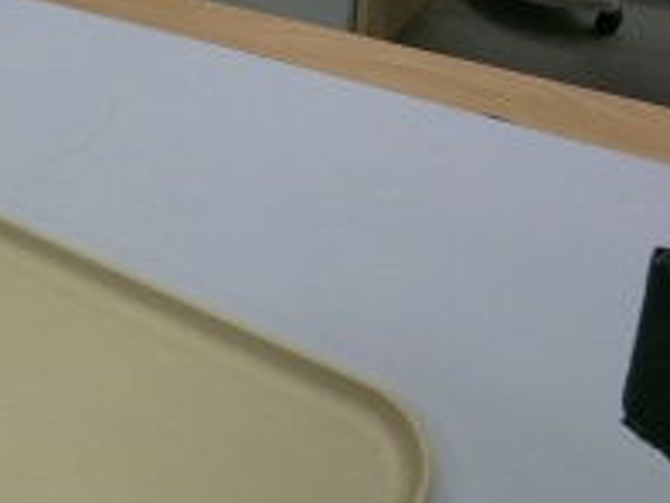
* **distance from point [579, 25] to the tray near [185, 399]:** 178.1 centimeters.
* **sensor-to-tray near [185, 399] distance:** 27.1 centimeters.
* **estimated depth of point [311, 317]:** 30.9 centimeters.
